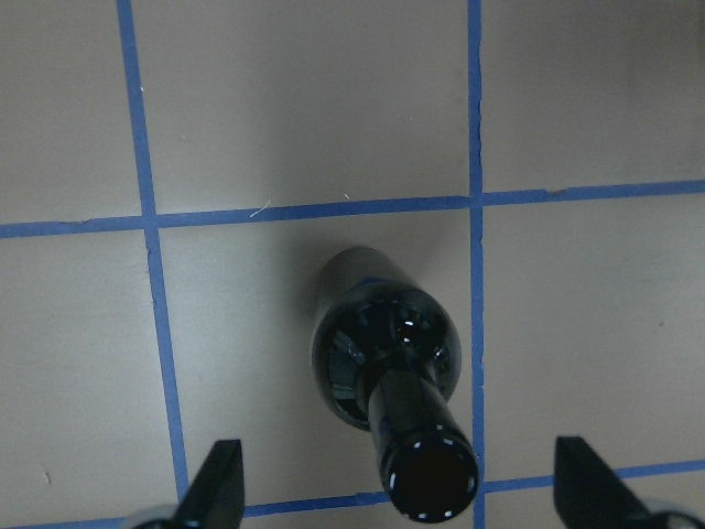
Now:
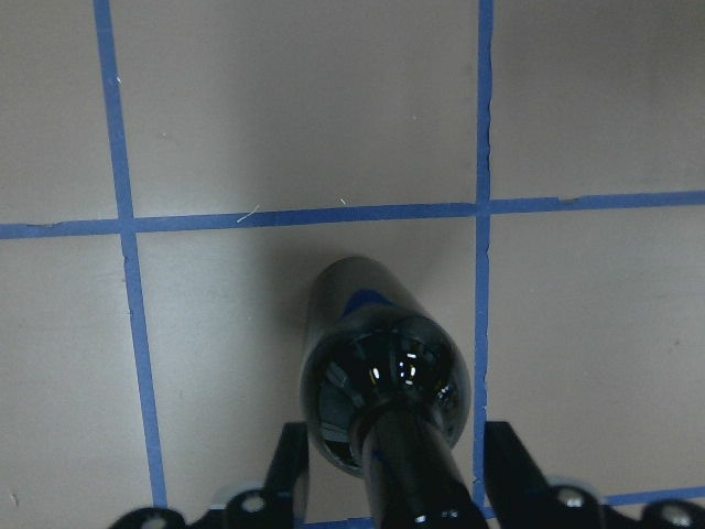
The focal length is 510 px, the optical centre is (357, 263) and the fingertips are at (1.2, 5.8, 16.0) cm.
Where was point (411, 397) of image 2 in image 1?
[409, 353]
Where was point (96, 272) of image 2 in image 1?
[122, 265]
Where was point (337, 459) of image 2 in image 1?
[347, 414]
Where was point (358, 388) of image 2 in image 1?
[361, 349]
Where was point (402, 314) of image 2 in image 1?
[401, 288]
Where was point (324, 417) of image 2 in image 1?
[334, 379]
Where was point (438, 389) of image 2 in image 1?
[433, 353]
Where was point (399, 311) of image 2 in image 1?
[398, 285]
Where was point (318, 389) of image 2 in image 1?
[327, 356]
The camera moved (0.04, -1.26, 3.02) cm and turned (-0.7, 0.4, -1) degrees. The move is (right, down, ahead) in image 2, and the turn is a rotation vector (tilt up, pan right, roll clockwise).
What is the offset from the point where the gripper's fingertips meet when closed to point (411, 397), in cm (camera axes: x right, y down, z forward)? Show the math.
In image 1: (409, 353)
Lens distortion: small
Without the rotation = (409, 353) rotated by (0.7, -0.4, 1) degrees = (404, 347)
Shift in y = 347 - 397 = -50 px
Pixels from centre = 347 - 263 = 84 px
Depth = (focal length × move down - pixels from centre × move ahead) / shift = (510 × (-1.26) - 84 × 3.02) / (-50) = (-642.6 - 253.68) / (-50) = -896.28 / (-50) = 17.9 cm
Right of the camera = (x - centre x) × depth / focal length = (411 - 357) × 17.9 / 510 = 1.9 cm
Down from the camera = (y - centre y) × depth / focal length = (397 - 263) × 17.9 / 510 = 4.7 cm
Offset = (right, down, depth) - fingertips = (1.9, 4.7, 17.9) - (1.2, 5.8, 16.0) = (0.7, -1.1, 1.9) cm
If I closed now, would that point be between the fingertips? no
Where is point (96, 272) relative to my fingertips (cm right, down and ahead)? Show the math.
In image 1: (122, 265)
Lens distortion: small
Without the rotation = (122, 265) rotated by (0.7, -0.4, 1) degrees = (118, 255)
Shift in x = 118 - 96 = 22 px
Pixels from centre = 118 - 357 = -239 px
Depth = (focal length × move right - pixels from centre × move ahead) / shift = (510 × 0.04 - (-239) × 3.02) / 22 = (20.4 - (-721.78)) / 22 = 742.18 / 22 = 33.7 cm
Right of the camera = (x - centre x) × depth / focal length = (96 - 357) × 33.7 / 510 = -17.2 cm
Down from the camera = (y - centre y) × depth / focal length = (272 - 263) × 33.7 / 510 = 0.6 cm
Offset = (right, down, depth) - fingertips = (-17.2, 0.6, 33.7) - (1.2, 5.8, 16.0) = (-18.4, -5.2, 17.7) cm
If I closed now, would that point be between the fingertips? no
